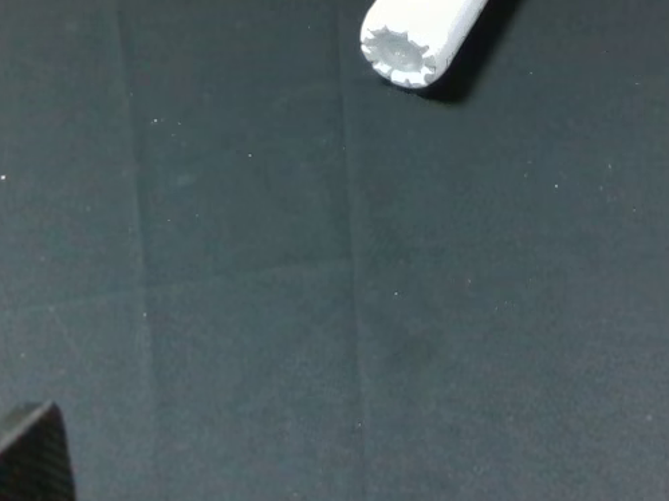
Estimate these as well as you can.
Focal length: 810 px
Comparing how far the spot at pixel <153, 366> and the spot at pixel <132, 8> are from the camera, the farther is the spot at pixel <132, 8>.
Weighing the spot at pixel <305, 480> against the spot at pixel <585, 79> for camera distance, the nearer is the spot at pixel <305, 480>.
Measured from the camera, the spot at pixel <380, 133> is 412 millimetres away.
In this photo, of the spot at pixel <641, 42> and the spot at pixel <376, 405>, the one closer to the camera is the spot at pixel <376, 405>.
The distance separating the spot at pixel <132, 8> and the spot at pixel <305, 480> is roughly 289 millimetres.
